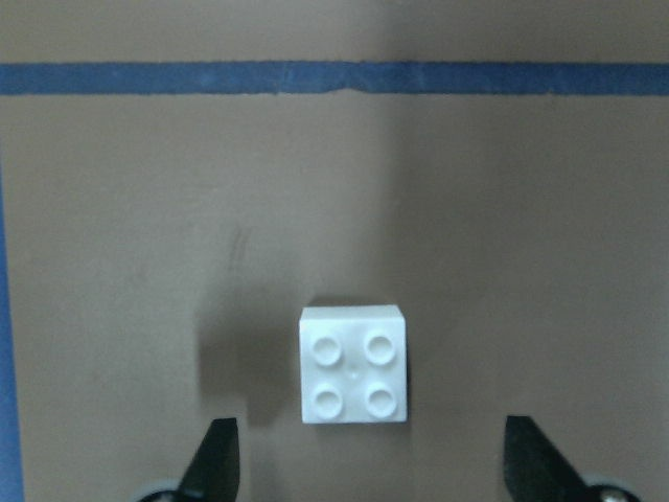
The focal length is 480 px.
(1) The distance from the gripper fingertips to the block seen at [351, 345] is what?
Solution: 0.032 m
